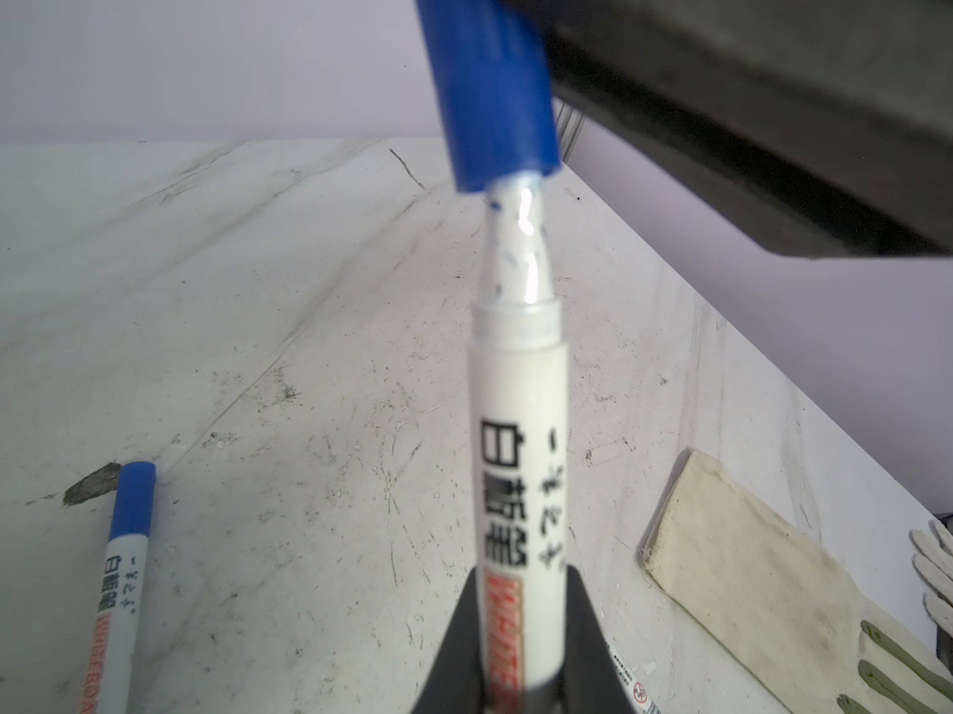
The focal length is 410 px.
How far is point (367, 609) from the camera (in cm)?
21.4
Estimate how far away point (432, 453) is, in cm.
27.7
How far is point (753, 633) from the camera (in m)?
0.28
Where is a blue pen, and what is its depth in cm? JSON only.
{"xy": [126, 560], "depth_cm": 18.0}
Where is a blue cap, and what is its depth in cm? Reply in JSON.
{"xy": [138, 474], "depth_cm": 20.0}
